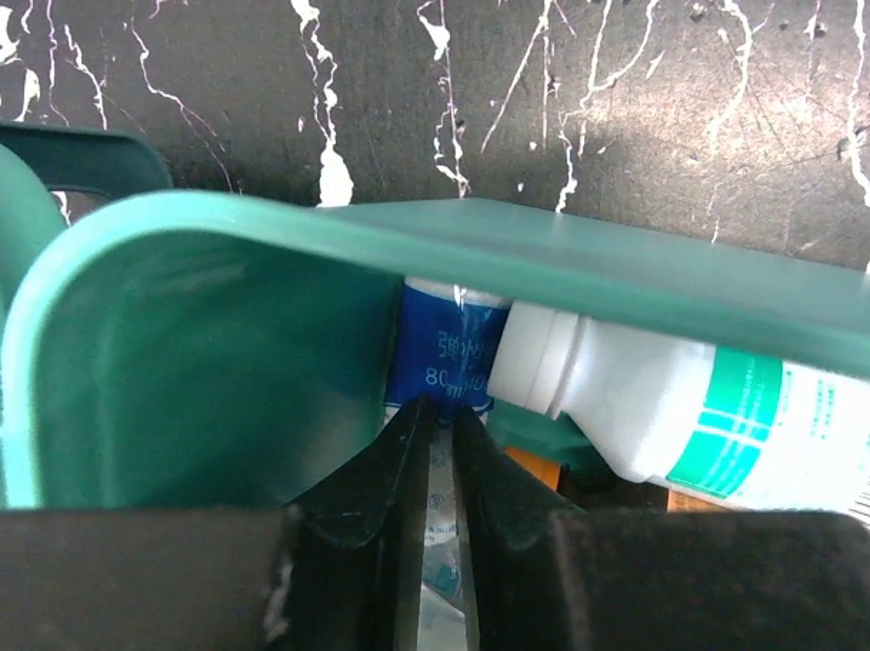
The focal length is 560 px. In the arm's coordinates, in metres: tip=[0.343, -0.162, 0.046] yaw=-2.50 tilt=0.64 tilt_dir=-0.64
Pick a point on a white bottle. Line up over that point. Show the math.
White bottle: pixel (737, 429)
Spot straight below the gripper: (440, 417)
Gap right in the image ≈ 0.066 m
Gap up in the image ≈ 0.013 m, ignoring height (the point only appears below the landing spot because of the viewpoint)
Image right, in the arm's axes = (cos(yaw), sin(yaw)) = (cos(-2.50), sin(-2.50)) = (-0.801, -0.598)
Image up, in the arm's axes = (-sin(yaw), cos(yaw)) = (0.598, -0.801)
Move = gap right * image right + gap up * image up = 0.066 * (-0.801, -0.598) + 0.013 * (0.598, -0.801) = (-0.045, -0.050) m
New position = tip + move = (0.343, -0.162) + (-0.045, -0.050) = (0.298, -0.212) m
Length of the move = sqrt((-0.045)^2 + (-0.050)^2) = 0.067 m
Lined up already (within 0.02 m)? 0.067 >= 0.02, so no
